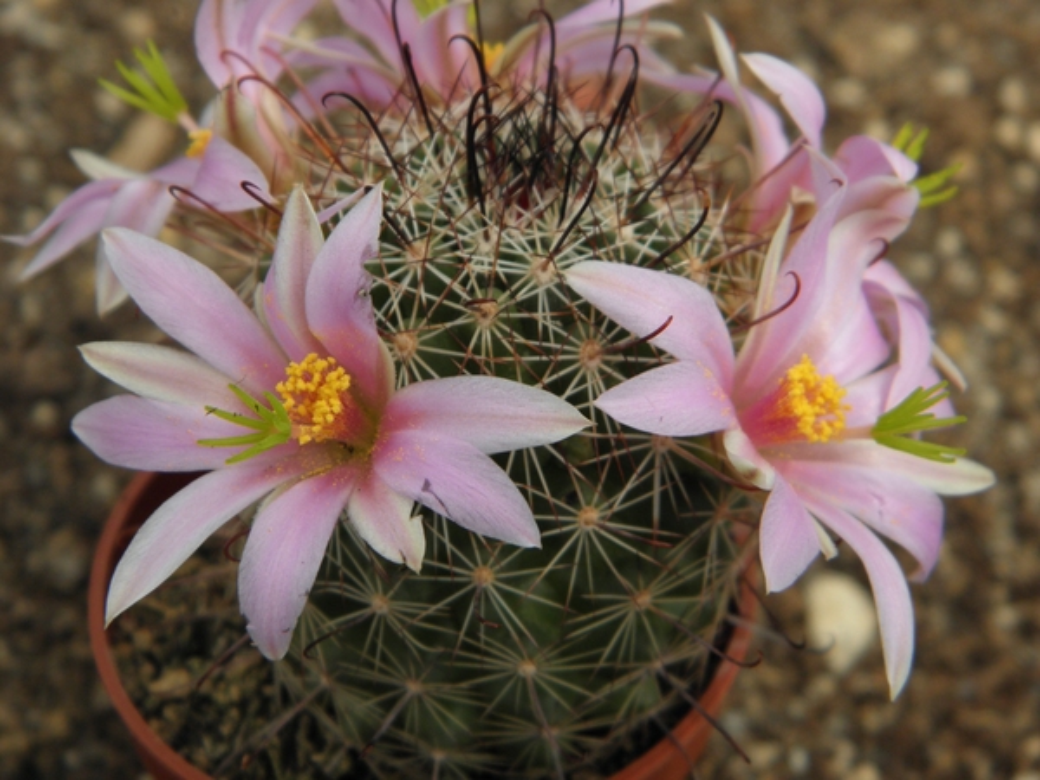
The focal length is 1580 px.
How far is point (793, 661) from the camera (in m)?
0.223
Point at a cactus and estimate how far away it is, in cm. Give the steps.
Location: (586, 493)
Opposite edges: (508, 773), (539, 92)
Size in pixels = sqrt((539 - 508)**2 + (773 - 92)**2) = 682 px
Real size ~ 6.4 cm
Distance from the camera = focal length * real size / size in pixels = 1580 * 6.4 / 682 = 14.8 cm
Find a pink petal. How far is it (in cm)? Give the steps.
Location: (351, 299)
Opposite edges: (347, 214), (368, 403)
Size in pixels = sqrt((368 - 347)**2 + (403 - 214)**2) = 190 px
Real size ~ 1.6 cm
Distance from the camera = focal length * real size / size in pixels = 1580 * 1.6 / 190 = 13.3 cm
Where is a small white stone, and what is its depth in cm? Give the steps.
Location: (839, 619)
Opposite edges: (829, 572), (850, 668)
Size in pixels = sqrt((850 - 829)**2 + (668 - 572)**2) = 98 px
Real size ~ 1.4 cm
Distance from the camera = focal length * real size / size in pixels = 1580 * 1.4 / 98 = 22.6 cm
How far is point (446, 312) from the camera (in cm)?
14.3
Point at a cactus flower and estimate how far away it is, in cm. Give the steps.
Location: (806, 397)
Opposite edges: (635, 267), (910, 657)
Size in pixels = sqrt((910 - 635)**2 + (657 - 267)**2) = 477 px
Real size ~ 4.3 cm
Distance from the camera = focal length * real size / size in pixels = 1580 * 4.3 / 477 = 14.2 cm
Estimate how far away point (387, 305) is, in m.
0.142
